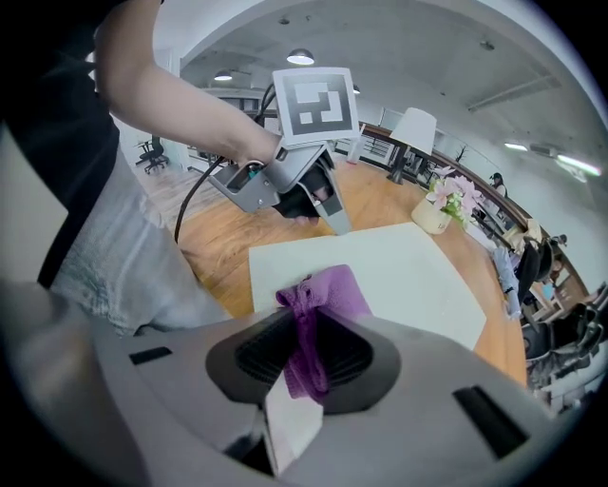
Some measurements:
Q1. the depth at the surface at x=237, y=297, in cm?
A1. 17.9

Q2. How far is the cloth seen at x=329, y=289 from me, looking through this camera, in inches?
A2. 4.8

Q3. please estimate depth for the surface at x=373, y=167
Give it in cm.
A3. 76.2

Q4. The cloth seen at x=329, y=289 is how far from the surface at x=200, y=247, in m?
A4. 0.235

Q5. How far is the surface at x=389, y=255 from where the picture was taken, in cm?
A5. 19.5

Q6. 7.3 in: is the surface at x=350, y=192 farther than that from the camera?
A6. Yes

